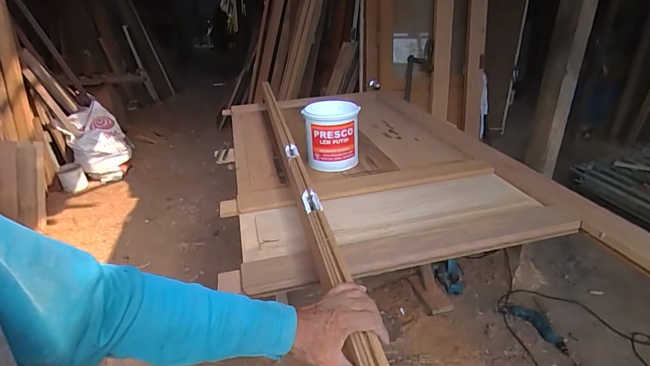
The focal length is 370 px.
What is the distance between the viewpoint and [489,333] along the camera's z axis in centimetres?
163.9

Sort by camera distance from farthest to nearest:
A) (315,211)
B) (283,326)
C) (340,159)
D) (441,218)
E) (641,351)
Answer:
(641,351)
(340,159)
(441,218)
(315,211)
(283,326)

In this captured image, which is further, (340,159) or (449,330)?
(449,330)

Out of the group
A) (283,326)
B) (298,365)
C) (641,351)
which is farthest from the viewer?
(641,351)

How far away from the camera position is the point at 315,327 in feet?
1.608

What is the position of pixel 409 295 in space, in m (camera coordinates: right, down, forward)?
(0.410, 0.545, 1.806)

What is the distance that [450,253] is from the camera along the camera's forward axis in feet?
2.737

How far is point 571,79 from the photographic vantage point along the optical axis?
171.1 cm

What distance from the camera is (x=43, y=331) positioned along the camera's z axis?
0.298 meters

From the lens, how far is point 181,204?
2.705 meters

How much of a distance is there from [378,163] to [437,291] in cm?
92.9

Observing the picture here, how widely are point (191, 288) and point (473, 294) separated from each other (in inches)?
67.29

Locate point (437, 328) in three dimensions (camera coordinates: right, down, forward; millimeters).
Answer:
(507, 652, 1679)

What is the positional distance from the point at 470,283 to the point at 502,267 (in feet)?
0.850

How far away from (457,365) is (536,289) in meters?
0.824

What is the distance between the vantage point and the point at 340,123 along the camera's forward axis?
1.154 m

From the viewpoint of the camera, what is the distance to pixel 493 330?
1.657 m

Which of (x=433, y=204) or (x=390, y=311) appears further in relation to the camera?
(x=390, y=311)

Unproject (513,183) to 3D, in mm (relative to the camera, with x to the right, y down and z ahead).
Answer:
(582, 1, 1153)

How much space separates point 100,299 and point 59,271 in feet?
0.226

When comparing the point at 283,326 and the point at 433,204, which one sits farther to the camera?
the point at 433,204

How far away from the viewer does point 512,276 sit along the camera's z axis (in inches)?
78.52

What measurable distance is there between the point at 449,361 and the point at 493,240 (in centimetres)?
89.3
